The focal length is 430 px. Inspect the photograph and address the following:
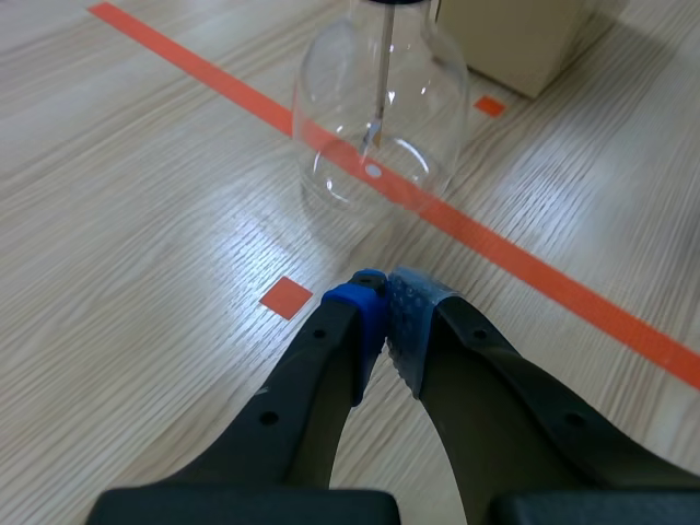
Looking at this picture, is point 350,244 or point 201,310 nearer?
point 201,310

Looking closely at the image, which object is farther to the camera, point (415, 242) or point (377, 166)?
point (415, 242)

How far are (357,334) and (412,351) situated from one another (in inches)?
0.73

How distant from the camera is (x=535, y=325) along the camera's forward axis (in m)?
0.22

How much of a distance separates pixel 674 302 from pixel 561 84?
197 millimetres

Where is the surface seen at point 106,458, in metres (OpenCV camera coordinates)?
(-0.104, 0.079, 0.179)

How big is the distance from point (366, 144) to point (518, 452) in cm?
16.7

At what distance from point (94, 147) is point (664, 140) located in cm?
39.7

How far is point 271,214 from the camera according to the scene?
25.4cm

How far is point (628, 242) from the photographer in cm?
25.6

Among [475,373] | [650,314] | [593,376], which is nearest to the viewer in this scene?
[475,373]

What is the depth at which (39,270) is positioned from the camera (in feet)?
0.74

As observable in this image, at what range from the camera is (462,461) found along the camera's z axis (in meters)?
0.10

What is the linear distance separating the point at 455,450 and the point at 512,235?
18.1 cm

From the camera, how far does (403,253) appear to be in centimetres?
24.4

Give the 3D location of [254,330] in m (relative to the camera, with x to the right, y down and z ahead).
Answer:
(-0.049, 0.030, 0.213)

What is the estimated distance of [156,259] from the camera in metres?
0.23

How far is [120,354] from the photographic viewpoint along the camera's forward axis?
20.3 centimetres

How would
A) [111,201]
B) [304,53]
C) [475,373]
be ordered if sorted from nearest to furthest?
[475,373], [111,201], [304,53]

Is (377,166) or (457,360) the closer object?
(457,360)

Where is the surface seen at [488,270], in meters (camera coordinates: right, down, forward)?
(0.075, 0.000, 0.240)

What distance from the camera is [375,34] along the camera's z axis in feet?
0.60
